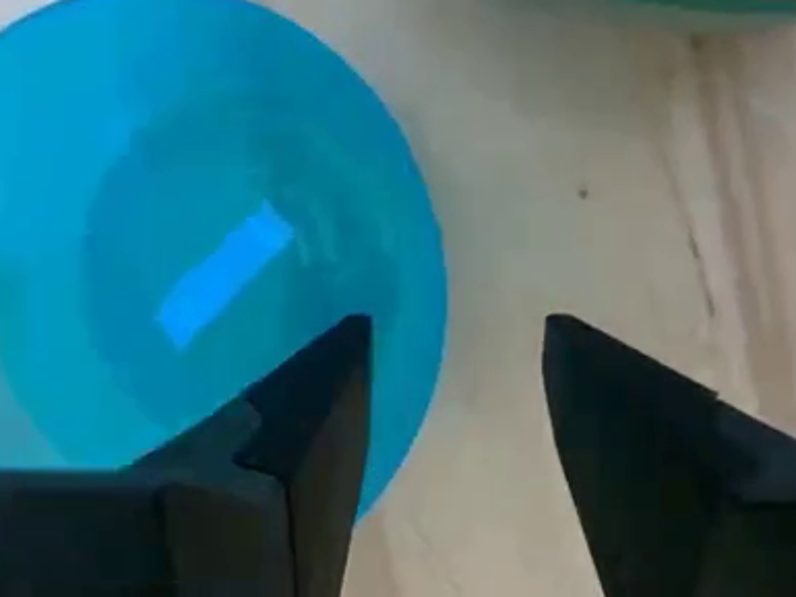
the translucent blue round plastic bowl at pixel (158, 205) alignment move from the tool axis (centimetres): 7.2 to the left, 0.4 up
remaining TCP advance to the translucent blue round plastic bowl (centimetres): 6.5
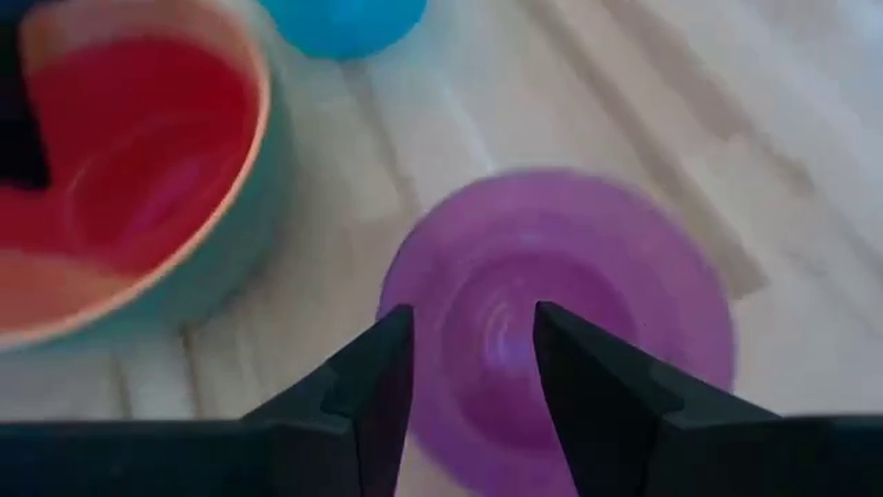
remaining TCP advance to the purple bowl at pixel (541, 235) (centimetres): 10.0
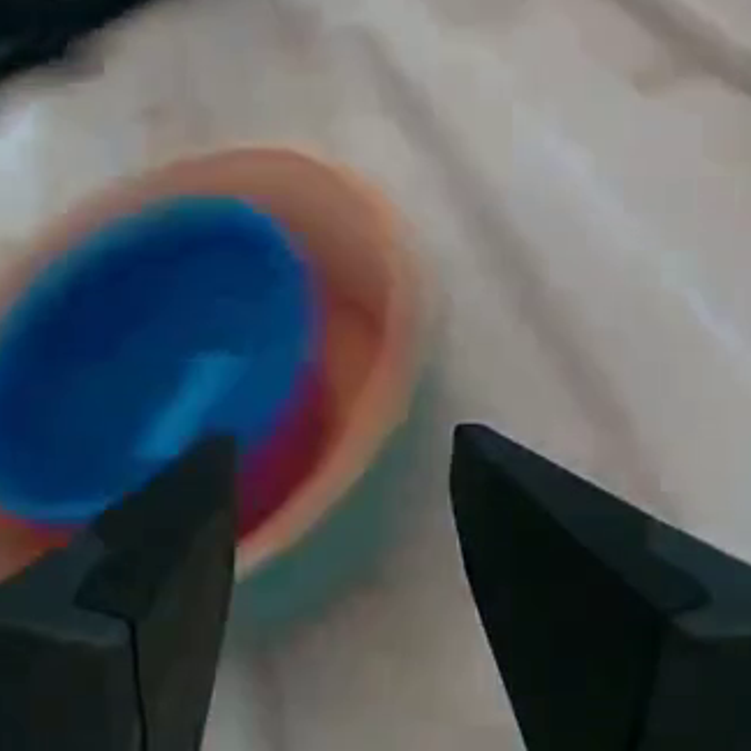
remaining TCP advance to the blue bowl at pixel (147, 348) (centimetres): 16.1
